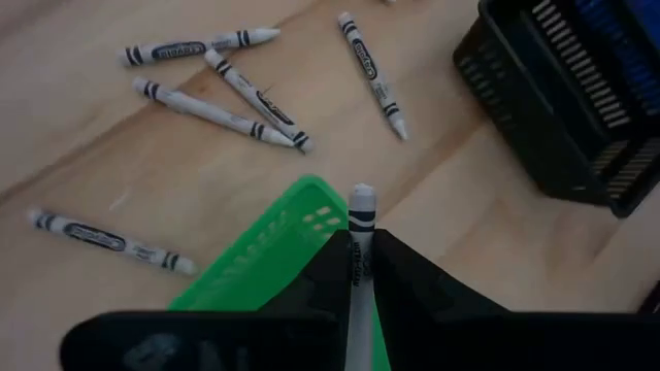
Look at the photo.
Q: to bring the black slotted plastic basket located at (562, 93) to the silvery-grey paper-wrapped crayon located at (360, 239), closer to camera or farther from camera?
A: closer
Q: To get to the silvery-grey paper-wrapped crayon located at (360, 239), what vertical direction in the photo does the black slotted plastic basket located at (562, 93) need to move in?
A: down
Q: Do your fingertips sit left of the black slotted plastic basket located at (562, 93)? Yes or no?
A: Yes.
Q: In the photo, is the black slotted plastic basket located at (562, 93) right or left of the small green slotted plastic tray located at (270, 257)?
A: right
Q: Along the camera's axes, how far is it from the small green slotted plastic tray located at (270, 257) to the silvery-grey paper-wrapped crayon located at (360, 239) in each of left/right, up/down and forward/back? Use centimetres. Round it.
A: right 4; up 2; back 9
